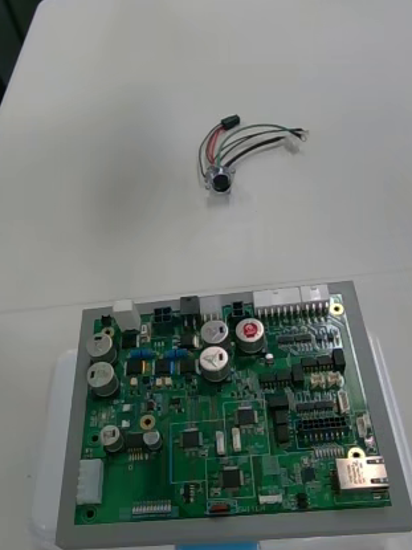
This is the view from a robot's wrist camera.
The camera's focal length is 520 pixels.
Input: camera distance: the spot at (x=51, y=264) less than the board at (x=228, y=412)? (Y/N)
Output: N
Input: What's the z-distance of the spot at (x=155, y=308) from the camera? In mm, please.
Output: 347
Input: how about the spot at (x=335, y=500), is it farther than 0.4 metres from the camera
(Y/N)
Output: N
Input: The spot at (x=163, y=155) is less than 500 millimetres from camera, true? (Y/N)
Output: N
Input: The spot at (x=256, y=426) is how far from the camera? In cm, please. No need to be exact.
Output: 30
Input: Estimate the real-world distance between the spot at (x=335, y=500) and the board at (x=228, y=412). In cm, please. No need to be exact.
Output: 8
